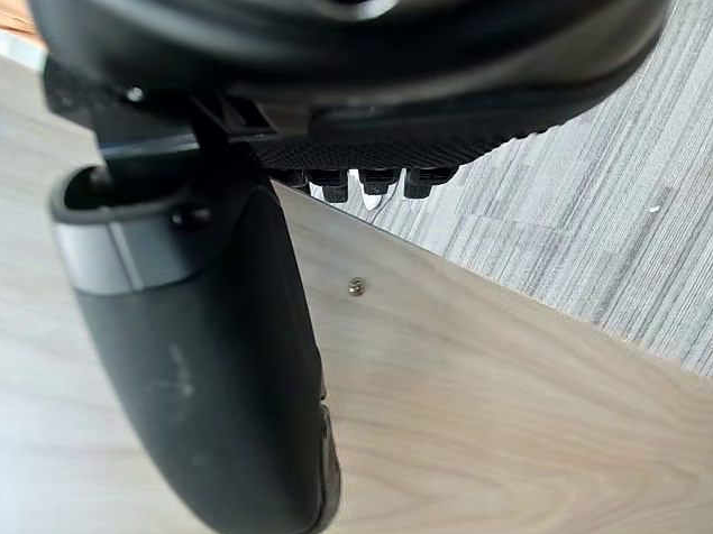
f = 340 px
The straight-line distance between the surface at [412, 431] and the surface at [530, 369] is 77mm.
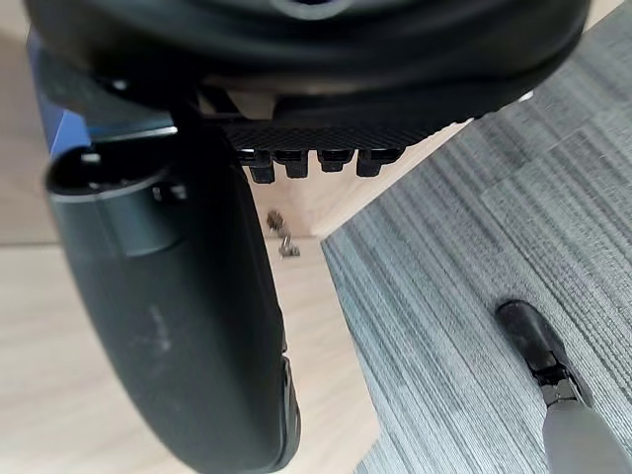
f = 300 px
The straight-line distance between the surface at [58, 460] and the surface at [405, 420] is 584mm.
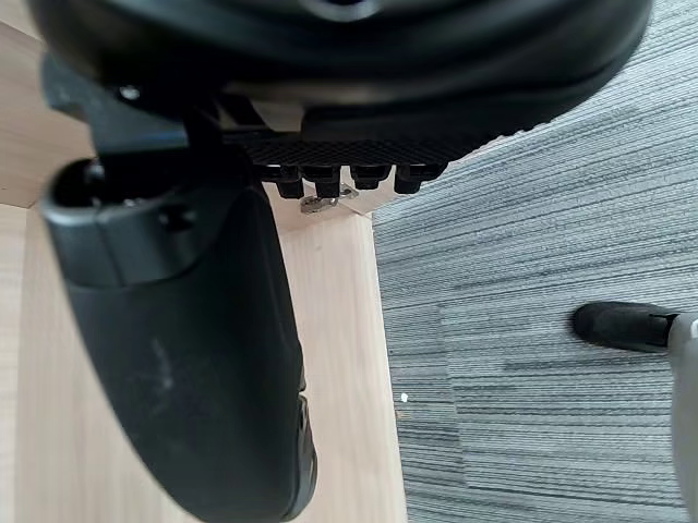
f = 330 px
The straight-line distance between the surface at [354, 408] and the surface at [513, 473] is 278mm.
